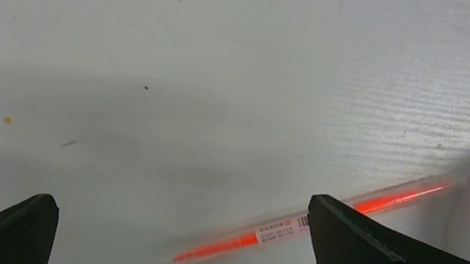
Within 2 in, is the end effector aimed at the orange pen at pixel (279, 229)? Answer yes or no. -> No
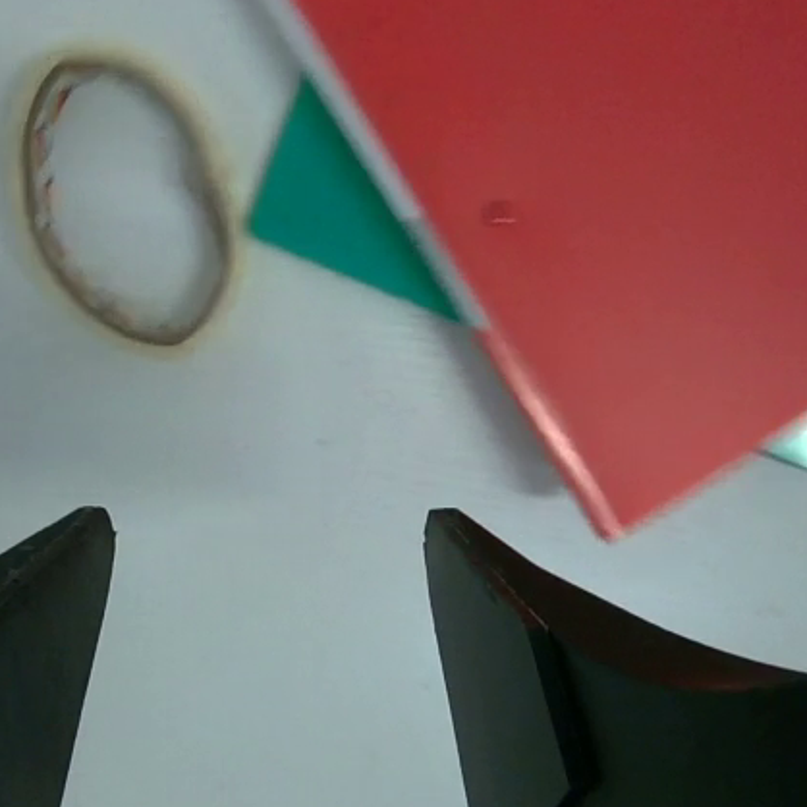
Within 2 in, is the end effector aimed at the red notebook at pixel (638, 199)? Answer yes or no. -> No
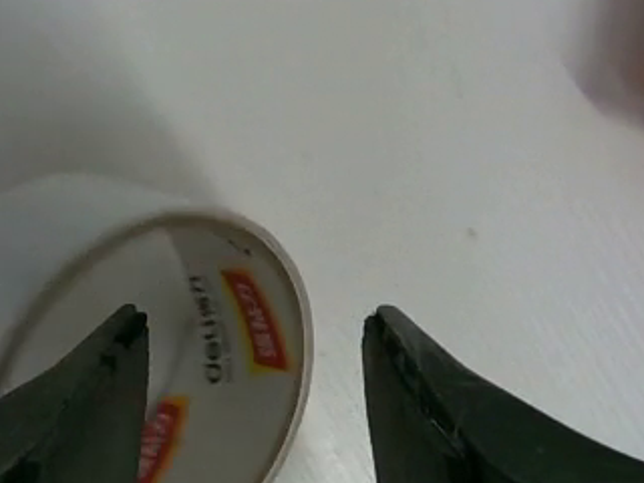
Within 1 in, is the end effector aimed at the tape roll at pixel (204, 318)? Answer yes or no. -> No
